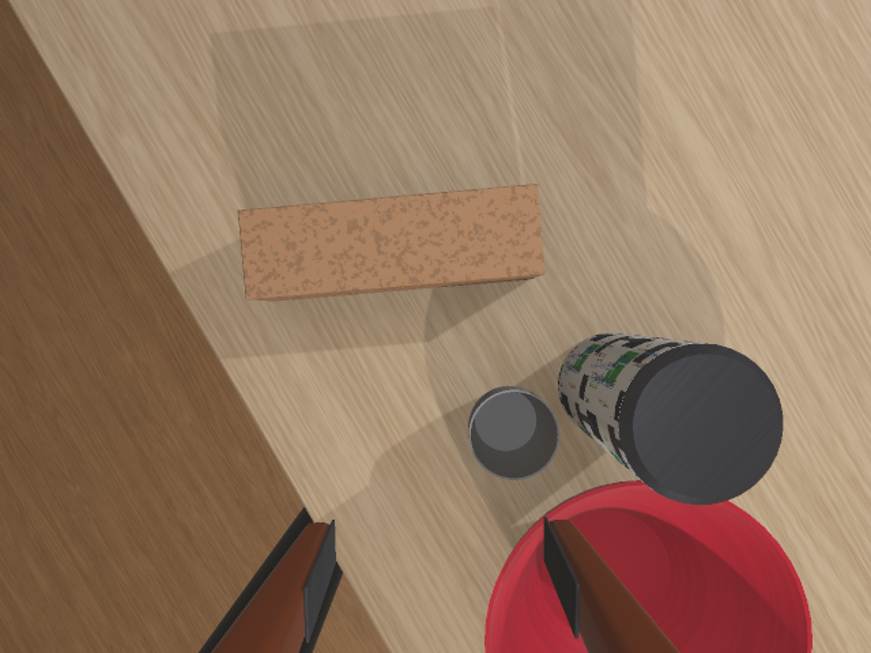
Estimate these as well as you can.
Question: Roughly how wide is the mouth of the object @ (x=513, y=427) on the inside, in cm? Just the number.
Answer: 4.8

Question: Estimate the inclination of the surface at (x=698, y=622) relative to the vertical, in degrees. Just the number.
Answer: 34

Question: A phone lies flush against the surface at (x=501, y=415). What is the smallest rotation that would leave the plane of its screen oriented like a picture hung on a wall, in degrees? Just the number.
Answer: 90

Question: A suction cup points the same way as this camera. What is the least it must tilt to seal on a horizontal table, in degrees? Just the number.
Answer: 2

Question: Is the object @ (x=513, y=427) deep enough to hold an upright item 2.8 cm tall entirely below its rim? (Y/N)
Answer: Y

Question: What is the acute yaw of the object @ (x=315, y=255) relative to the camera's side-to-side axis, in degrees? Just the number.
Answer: 5

